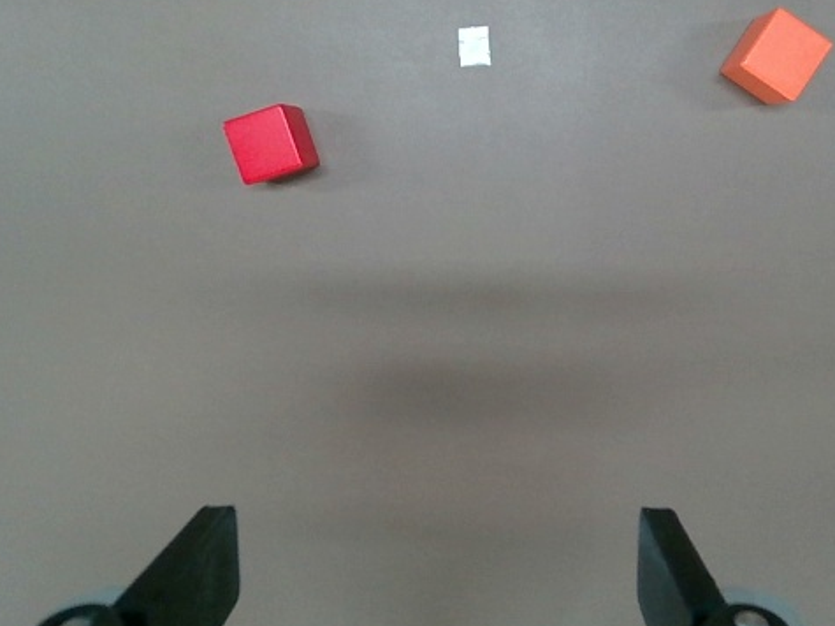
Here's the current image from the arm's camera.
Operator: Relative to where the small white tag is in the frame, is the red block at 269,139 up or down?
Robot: down
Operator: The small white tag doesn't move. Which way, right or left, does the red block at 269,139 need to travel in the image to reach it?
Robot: right
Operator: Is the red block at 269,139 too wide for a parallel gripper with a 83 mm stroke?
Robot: No
